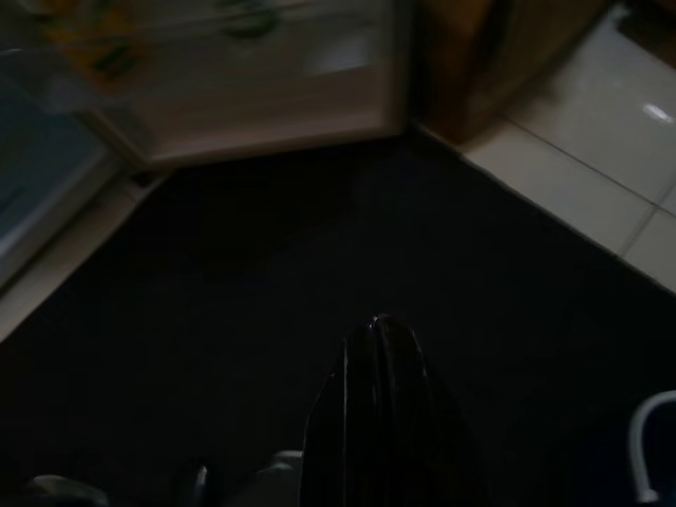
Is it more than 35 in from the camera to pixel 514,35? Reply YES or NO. NO
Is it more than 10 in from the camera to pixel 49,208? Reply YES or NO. YES
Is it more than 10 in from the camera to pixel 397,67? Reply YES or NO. YES
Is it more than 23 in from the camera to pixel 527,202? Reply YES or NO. YES
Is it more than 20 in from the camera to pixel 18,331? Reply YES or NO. YES
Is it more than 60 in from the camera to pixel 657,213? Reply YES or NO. NO
